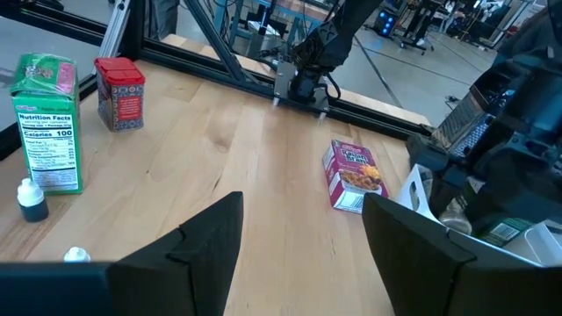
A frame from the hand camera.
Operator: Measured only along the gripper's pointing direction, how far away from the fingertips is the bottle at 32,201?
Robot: About 13.2 cm
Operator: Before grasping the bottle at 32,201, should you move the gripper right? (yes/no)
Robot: No
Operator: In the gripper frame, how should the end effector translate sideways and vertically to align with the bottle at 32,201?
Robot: 23.8 cm to the left; 7.4 cm down
